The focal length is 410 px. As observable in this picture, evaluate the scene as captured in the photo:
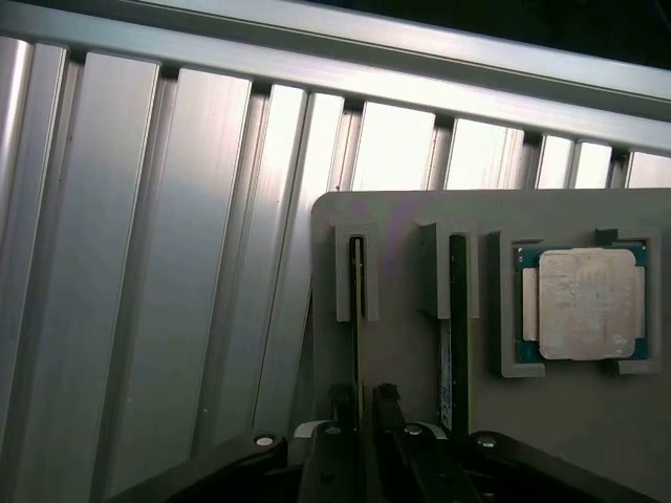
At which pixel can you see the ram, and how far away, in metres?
(356,335), 0.153 metres

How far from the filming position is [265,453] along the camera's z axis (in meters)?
0.09

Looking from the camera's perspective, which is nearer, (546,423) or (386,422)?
(386,422)

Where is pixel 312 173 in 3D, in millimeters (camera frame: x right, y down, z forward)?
(-9, -36, 178)

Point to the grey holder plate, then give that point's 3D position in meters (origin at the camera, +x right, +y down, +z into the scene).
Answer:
(398,347), at (0.027, 0.037, 0.171)

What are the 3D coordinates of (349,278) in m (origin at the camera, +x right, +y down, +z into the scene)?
(0.006, 0.008, 0.152)

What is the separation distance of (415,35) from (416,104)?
30mm

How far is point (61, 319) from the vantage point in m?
0.17

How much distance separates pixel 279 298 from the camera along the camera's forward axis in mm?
177

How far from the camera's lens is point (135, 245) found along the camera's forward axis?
0.578ft

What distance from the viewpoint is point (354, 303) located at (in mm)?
150

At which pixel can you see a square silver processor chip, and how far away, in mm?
[579,304], 158 mm

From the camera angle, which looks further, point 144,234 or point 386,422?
point 144,234

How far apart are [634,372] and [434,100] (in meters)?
0.14

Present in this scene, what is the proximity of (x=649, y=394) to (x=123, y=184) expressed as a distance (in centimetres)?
24.1

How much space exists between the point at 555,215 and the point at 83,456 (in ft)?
0.74

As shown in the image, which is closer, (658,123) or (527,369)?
(527,369)

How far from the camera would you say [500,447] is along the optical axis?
0.09 m

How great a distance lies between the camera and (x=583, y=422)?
172 millimetres

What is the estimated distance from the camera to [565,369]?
0.17 metres
